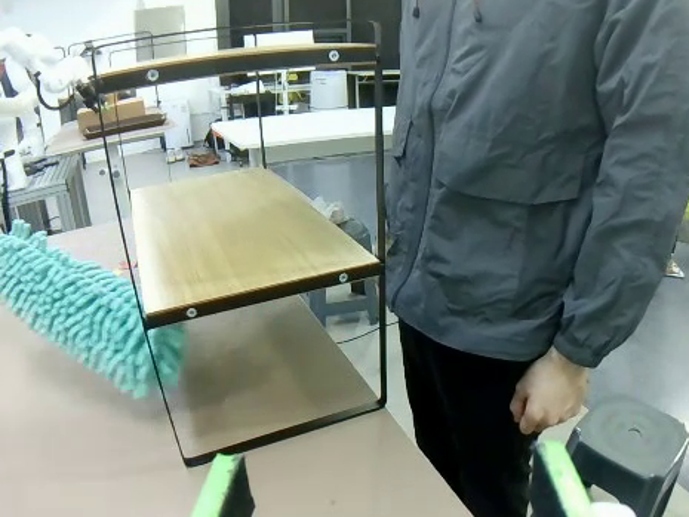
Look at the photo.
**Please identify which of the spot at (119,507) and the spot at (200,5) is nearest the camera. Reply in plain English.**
The spot at (119,507).

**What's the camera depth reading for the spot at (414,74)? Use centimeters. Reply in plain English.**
Looks like 67.6 centimetres.

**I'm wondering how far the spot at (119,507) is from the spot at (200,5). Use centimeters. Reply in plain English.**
I get 655.0 centimetres.

